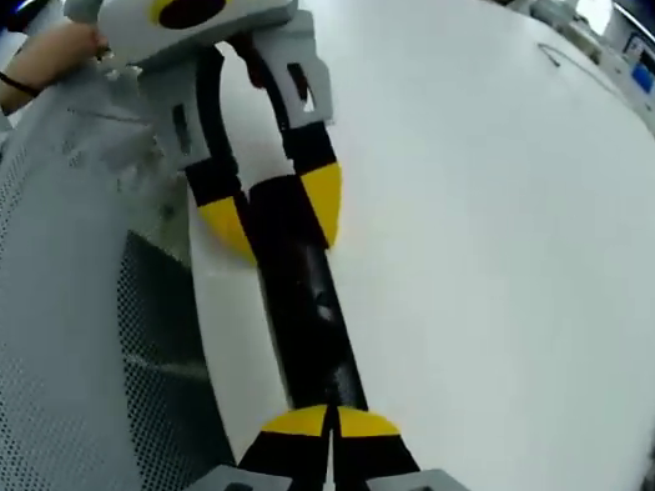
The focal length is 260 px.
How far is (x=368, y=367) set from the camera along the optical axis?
0.439ft

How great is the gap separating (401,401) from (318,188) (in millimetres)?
123

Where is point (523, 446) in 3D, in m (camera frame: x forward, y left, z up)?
(0.100, -0.133, -0.128)

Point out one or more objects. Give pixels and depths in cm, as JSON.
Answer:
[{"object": "remote", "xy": [301, 306], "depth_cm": 13.2}]

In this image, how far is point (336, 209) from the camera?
136 mm

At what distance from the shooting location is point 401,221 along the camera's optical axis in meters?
0.16

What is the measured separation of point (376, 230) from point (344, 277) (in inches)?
1.42

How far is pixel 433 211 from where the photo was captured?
0.543 feet

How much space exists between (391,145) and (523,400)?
0.20 m

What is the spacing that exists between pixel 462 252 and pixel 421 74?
20.5 cm

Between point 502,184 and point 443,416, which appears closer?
point 443,416

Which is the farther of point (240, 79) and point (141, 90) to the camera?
point (240, 79)

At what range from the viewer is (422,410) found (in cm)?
12.1

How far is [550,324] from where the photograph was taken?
12.9cm

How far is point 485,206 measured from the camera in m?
0.17

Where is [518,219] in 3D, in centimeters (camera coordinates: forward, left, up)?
(15.9, -14.1, 2.4)

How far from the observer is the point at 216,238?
0.17 m

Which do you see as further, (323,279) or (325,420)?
(323,279)
